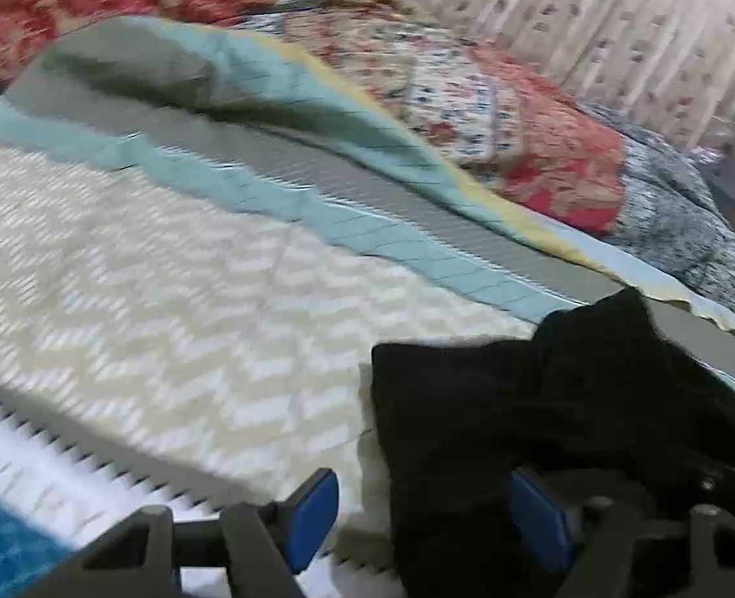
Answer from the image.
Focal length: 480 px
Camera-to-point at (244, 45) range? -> 58.0 centimeters
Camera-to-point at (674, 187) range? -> 79.5 centimeters
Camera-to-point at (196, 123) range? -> 55.6 centimeters
